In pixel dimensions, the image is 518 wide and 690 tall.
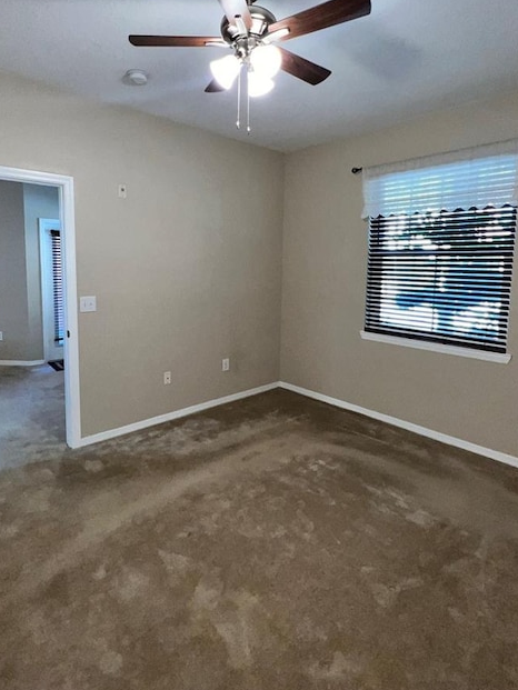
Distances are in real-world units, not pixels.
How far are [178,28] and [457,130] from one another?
226cm

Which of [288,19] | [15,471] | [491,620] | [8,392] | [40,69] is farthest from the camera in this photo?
[8,392]

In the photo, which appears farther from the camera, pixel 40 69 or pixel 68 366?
pixel 68 366

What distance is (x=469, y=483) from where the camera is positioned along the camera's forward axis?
290cm

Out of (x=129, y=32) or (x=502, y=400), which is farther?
(x=502, y=400)

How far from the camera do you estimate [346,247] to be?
3869 millimetres

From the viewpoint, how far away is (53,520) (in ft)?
7.69

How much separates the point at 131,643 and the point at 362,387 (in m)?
2.87

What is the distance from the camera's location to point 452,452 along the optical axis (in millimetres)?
3318

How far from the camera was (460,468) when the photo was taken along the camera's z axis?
310 centimetres

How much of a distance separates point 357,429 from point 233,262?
1964 mm

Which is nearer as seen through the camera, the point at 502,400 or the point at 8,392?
the point at 502,400

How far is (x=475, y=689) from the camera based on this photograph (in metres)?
1.61

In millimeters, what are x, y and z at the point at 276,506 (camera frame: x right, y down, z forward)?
(95, 963, 2563)

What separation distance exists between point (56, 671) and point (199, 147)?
11.7 ft

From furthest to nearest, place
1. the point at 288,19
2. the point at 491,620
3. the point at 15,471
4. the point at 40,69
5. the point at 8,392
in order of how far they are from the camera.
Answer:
the point at 8,392 > the point at 15,471 > the point at 40,69 > the point at 491,620 > the point at 288,19

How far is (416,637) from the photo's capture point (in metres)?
1.79

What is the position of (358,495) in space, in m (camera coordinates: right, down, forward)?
(0.63, 0.94, 2.72)

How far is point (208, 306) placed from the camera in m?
3.87

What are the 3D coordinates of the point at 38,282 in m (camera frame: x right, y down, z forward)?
(-3.08, -0.89, 5.28)

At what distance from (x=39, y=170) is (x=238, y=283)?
208 cm

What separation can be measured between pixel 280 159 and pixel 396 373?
2.56 metres

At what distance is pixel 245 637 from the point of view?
174 cm
